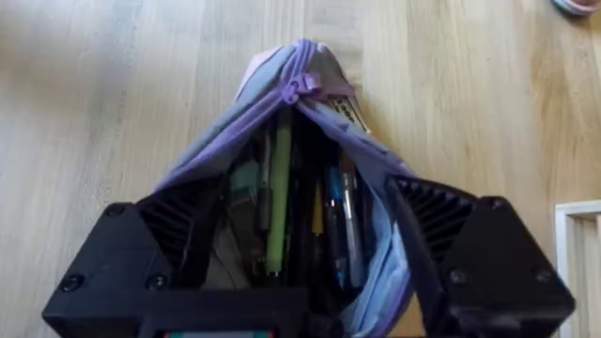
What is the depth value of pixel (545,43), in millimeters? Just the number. 363
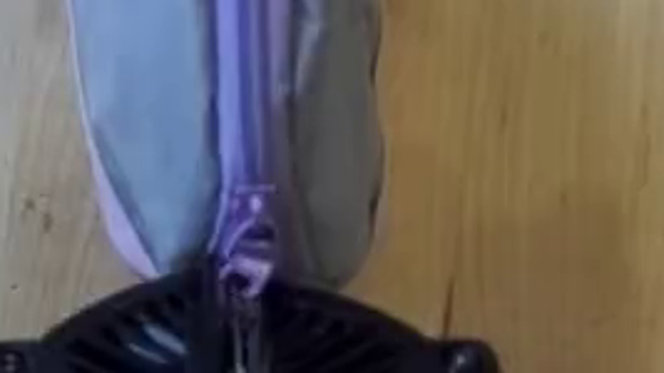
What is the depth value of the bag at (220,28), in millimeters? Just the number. 192
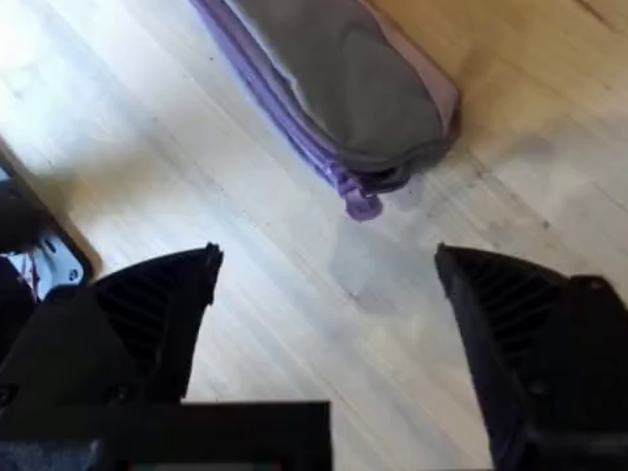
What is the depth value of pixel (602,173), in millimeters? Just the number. 243
